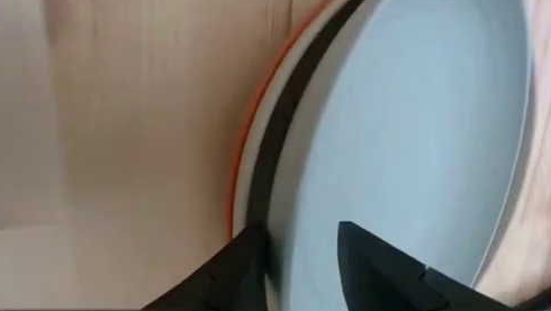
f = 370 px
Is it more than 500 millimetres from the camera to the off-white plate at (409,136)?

No

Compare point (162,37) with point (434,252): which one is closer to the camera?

Point (162,37)

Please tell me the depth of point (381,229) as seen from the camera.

192 millimetres

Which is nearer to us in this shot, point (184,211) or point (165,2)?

Point (165,2)

